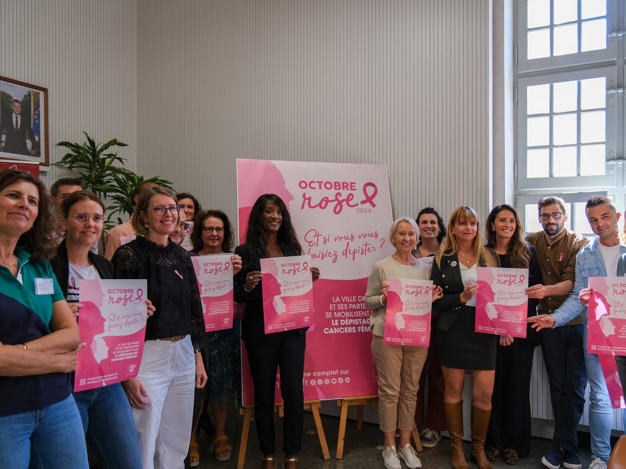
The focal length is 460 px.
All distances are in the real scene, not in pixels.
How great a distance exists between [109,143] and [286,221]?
216 centimetres

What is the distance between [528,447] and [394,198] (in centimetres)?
193

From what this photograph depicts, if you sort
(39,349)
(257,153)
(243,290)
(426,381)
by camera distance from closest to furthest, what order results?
(39,349) < (243,290) < (426,381) < (257,153)

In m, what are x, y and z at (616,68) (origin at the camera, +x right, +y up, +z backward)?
(2.23, 1.22, -3.37)

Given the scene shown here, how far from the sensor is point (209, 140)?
14.3ft

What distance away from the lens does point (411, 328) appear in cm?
269

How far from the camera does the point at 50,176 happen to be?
3935 millimetres

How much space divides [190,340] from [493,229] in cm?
197

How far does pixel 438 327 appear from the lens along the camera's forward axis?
2.79m

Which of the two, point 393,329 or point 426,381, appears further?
point 426,381

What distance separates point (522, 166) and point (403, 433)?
88.2 inches

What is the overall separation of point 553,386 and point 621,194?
1535 mm

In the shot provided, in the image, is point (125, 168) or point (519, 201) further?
point (125, 168)

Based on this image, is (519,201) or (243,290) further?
(519,201)

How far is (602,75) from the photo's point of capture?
3.42 meters

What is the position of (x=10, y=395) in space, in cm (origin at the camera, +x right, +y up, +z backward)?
(-84, -45, -130)

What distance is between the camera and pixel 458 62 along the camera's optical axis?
3.44 meters

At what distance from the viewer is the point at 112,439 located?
5.63ft

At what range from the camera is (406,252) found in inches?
113

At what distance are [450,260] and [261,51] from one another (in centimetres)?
258

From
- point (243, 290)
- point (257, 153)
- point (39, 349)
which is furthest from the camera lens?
point (257, 153)

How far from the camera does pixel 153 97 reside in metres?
4.63

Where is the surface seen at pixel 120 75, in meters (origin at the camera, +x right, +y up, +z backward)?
(-1.87, 1.55, -4.55)
